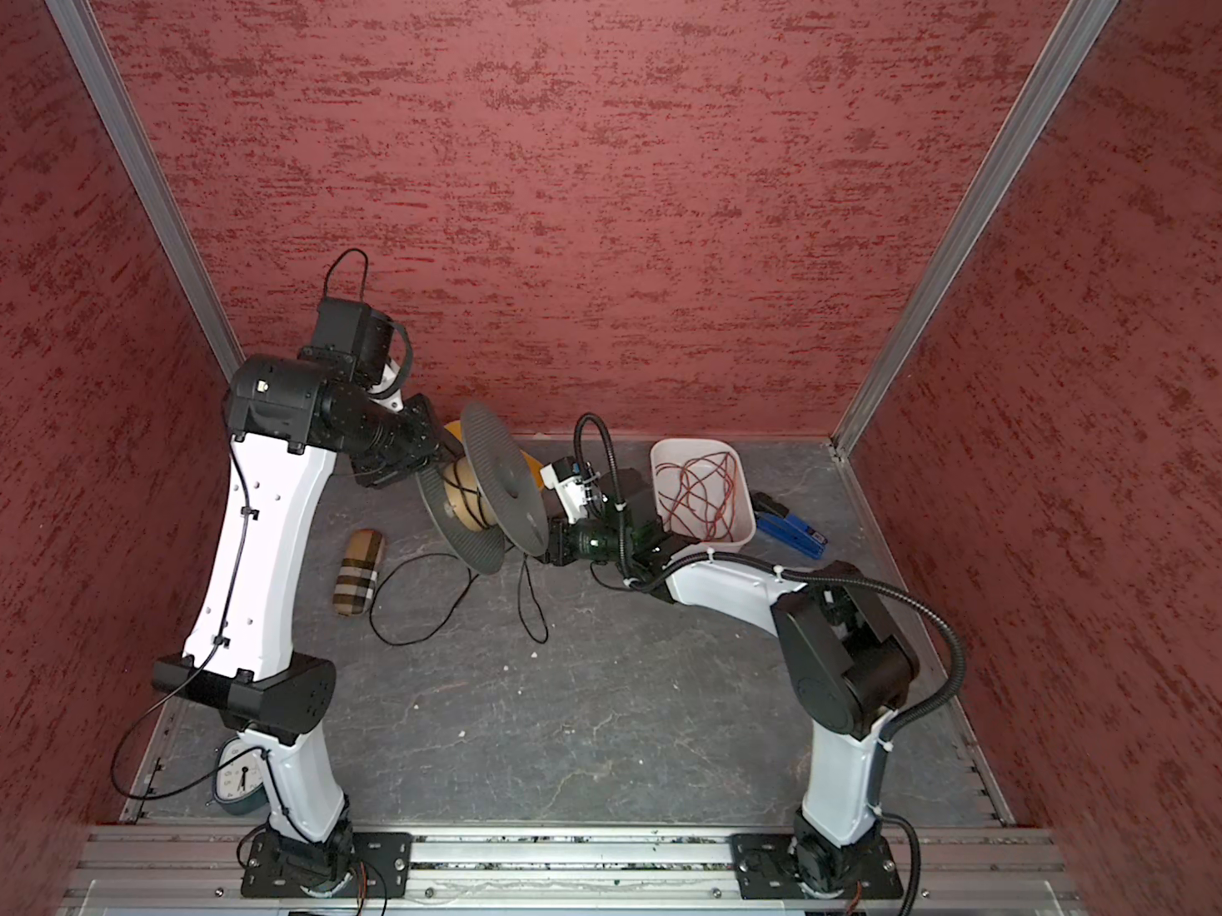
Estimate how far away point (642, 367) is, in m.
1.13
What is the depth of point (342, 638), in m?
0.96
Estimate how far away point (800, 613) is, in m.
0.52
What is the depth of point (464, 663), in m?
0.94
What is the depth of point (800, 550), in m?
1.06
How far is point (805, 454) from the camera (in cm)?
121.8
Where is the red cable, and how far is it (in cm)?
(709, 479), 116.4 cm
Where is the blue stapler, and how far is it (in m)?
(787, 528), 1.061 m
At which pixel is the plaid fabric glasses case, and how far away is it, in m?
(363, 551), 1.018 m
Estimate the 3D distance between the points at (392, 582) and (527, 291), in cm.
54.1
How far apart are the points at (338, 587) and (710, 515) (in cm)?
66.6
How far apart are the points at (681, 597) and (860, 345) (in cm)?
70.0
